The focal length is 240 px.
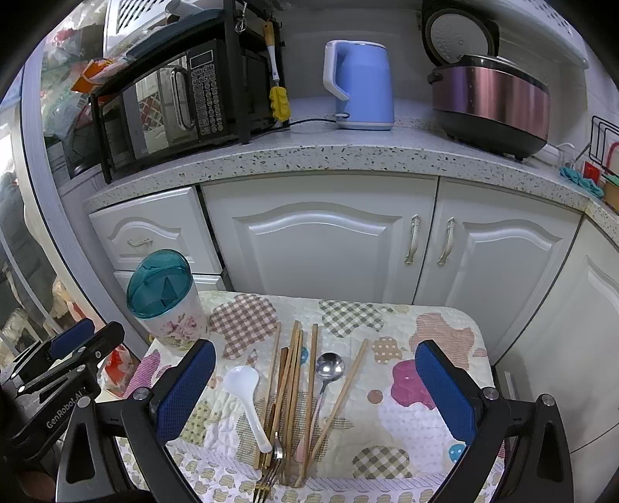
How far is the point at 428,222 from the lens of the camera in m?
0.392

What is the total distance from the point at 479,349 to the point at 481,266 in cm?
20.8

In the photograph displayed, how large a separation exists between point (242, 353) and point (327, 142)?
0.365m

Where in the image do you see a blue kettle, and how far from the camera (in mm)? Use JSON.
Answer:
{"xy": [360, 85], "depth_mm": 418}

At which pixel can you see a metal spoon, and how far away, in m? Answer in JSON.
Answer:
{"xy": [329, 368], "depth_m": 0.310}

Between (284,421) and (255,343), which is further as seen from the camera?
(255,343)

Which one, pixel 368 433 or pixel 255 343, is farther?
pixel 255 343

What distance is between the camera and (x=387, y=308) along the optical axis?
398 mm

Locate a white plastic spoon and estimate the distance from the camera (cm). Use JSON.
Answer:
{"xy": [244, 391], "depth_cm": 29.9}

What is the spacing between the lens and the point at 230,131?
41.7 cm

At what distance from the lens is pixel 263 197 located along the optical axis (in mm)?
410

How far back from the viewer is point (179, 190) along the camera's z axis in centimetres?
39.6

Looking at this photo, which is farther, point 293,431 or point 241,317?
point 241,317

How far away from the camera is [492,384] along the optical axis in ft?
0.839

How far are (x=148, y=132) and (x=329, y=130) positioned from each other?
464 mm

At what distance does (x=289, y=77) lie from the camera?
0.580 m

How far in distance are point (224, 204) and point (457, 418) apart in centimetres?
47.0

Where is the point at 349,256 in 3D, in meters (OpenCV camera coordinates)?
(0.073, -0.035, 0.470)

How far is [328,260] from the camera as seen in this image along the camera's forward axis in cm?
48.2

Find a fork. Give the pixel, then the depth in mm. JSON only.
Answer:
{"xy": [271, 472], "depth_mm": 207}

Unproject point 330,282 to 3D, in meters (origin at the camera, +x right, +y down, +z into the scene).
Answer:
(0.040, 0.017, 0.520)

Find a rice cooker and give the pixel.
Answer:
(491, 101)

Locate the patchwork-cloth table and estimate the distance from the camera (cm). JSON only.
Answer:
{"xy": [445, 337], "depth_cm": 33.7}
